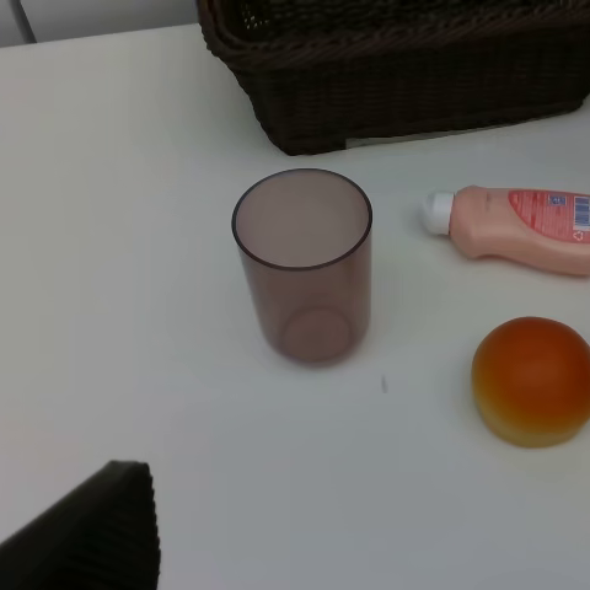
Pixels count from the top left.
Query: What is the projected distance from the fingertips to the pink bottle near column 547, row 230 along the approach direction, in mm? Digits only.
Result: 326
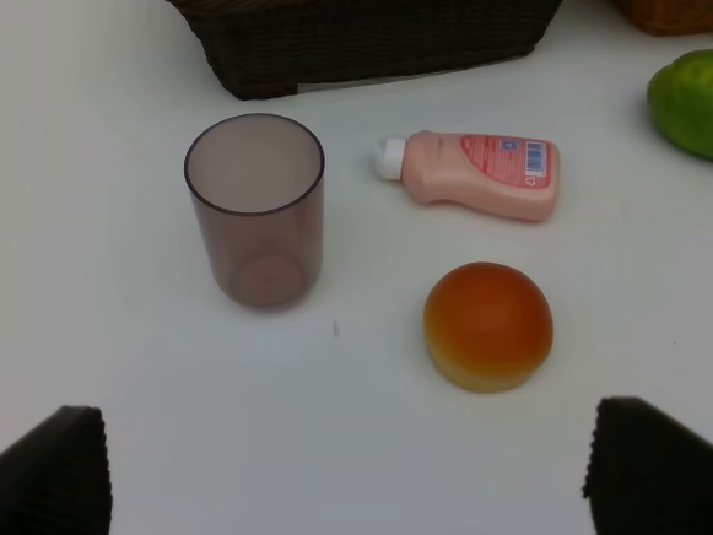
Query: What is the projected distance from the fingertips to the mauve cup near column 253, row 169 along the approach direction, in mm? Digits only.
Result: 272
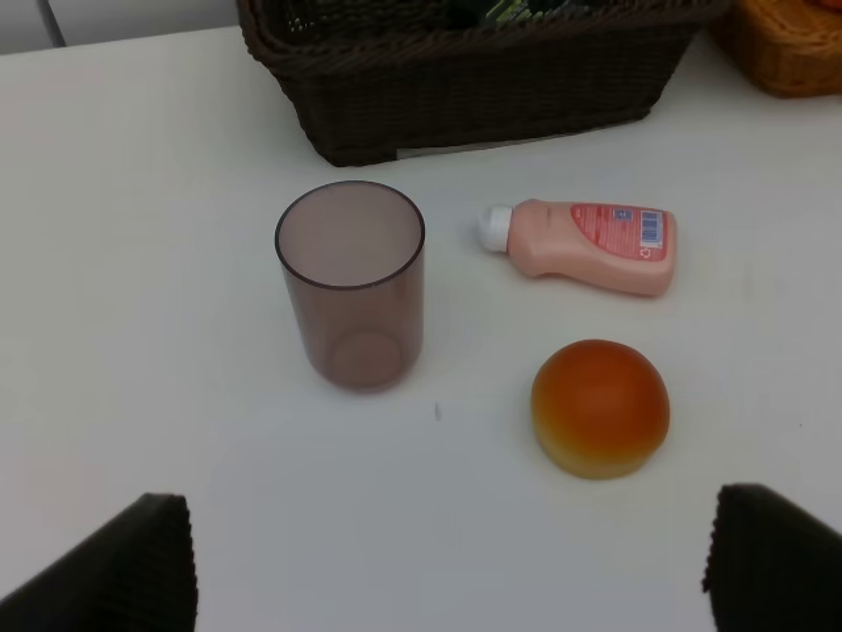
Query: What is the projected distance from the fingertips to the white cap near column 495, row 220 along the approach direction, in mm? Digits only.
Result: 353
